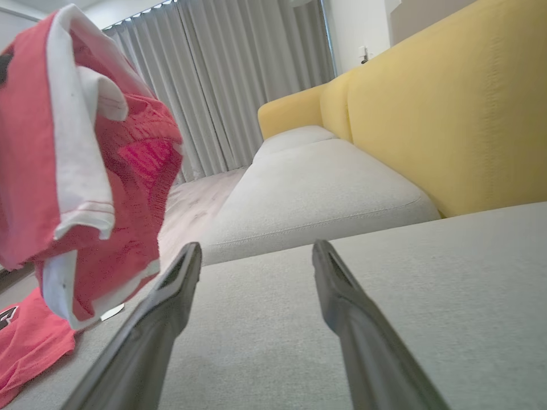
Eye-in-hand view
Is the spot at (465, 145) in front of the spot at (425, 146), as seen from the camera?
A. No
B. Yes
Answer:
B.
Is the yellow sofa backrest @ (486, 103) in front of the lifted garment @ (59, 154), as seen from the camera?
A. Yes
B. No
Answer:
B.
Is the spot at (496, 388) in front of the spot at (27, 341), as seen from the camera?
A. Yes
B. No
Answer:
A.
Is the spot at (128, 196) in front of the spot at (395, 207), as seen from the camera?
A. No
B. Yes
Answer:
B.
What is the depth value of the spot at (307, 83)?
A. 725.1cm
B. 347.1cm
Answer:
B.
Tell me the distance between the lifted garment @ (59, 154) and the yellow sofa backrest @ (486, 103).
A. 21.3cm
B. 35.9cm
C. 12.6cm
D. 60.5cm
Answer:
D.
Straight-line distance, the spot at (465, 145) to the spot at (395, 207)?
A. 62.4cm
B. 120.7cm
C. 32.2cm
D. 16.7cm
Answer:
D.
